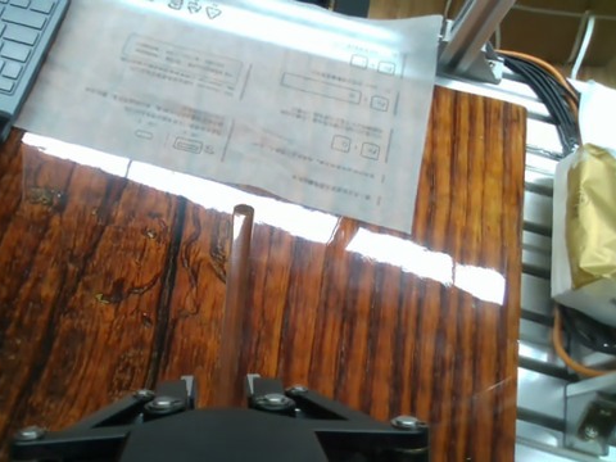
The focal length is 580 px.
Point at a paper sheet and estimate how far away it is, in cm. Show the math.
Position in the image: (267, 95)
Opposite edges: (45, 65), (426, 125)
Apparent size = √((426 − 45)² + (125 − 65)²) = 386 px
Real size ≈ 34.2 cm
Distance from the camera = focal length × real size ÷ apparent size = 580 × 34.2 ÷ 386 = 51.4 cm
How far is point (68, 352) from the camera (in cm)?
41.5
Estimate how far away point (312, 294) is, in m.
0.446
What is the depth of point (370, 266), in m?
0.459
